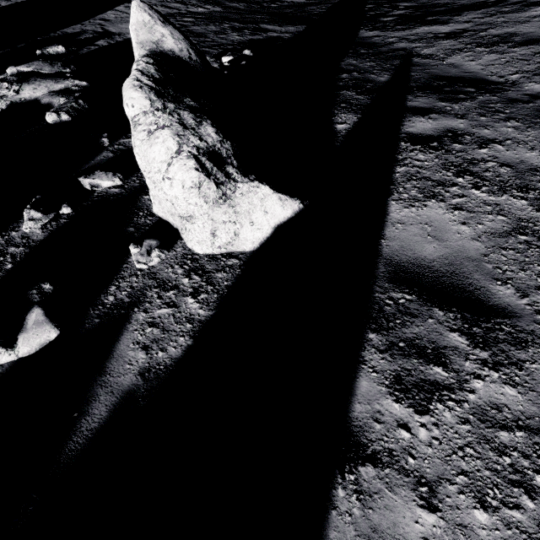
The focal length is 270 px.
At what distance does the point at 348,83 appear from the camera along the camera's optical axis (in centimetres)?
639

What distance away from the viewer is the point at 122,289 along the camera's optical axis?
3.36 meters

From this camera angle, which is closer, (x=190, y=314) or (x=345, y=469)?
(x=345, y=469)

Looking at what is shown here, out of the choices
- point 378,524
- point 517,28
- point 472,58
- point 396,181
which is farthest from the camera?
point 517,28

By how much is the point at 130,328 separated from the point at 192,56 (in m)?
3.57

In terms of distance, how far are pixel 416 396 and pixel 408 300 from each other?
3.29 feet

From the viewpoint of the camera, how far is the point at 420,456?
2.24 meters

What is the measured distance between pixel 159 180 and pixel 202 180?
498 millimetres

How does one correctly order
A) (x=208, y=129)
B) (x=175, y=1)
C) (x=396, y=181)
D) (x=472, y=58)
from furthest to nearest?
(x=175, y=1), (x=472, y=58), (x=396, y=181), (x=208, y=129)

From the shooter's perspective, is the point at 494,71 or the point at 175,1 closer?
the point at 494,71

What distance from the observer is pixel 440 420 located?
2359 millimetres

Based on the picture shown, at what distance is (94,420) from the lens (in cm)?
254

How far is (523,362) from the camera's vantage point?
8.30ft

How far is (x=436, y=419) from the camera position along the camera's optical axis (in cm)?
237

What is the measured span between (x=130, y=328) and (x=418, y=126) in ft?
18.6

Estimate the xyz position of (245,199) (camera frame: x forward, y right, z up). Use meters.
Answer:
(3.46, -0.32, 0.90)

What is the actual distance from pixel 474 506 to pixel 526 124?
18.9 feet

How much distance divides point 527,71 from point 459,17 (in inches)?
168

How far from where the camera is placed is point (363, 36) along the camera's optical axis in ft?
29.2

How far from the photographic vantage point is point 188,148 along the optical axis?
3.04m

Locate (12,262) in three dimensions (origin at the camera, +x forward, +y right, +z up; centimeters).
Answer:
(365, -348, 10)

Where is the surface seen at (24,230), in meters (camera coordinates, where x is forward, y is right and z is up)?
(3.94, -3.58, 0.57)
